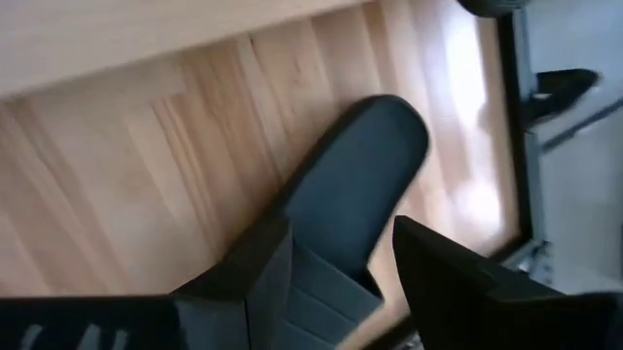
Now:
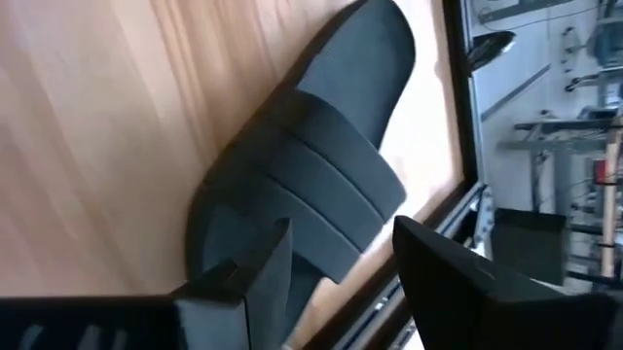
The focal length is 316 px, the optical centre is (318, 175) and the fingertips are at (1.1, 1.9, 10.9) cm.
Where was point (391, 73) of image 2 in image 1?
[402, 161]
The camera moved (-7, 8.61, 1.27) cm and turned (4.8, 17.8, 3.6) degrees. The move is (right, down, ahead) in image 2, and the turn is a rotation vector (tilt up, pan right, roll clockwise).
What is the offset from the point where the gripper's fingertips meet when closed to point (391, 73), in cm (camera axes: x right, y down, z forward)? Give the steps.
In image 1: (402, 161)
Lens distortion: small
With the camera's turn undone = (402, 161) rotated by (-4.8, -17.8, -3.6) degrees = (302, 186)
Disparity in y = 186 - 73 = 113 px
Pixels from centre = 186 - 175 = 11 px
Depth = (focal length * move down - pixels from centre * move ahead) / disparity = (316 * 8.61 - 11 * 1.27) / 113 = (2720.76 - 13.97) / 113 = 2706.79 / 113 = 24.0 cm
Right of the camera = (x - centre x) * depth / focal length = (391 - 318) * 24.0 / 316 = 5.5 cm
Down from the camera = (y - centre y) * depth / focal length = (73 - 175) * 24.0 / 316 = -7.7 cm
From the fingertips = (right, down, depth) - fingertips = (5.5, -7.7, 24.0) - (1.1, 1.9, 10.9) = (4.4, -9.6, 13.1) cm
Would the fingertips close on that exact spot? no
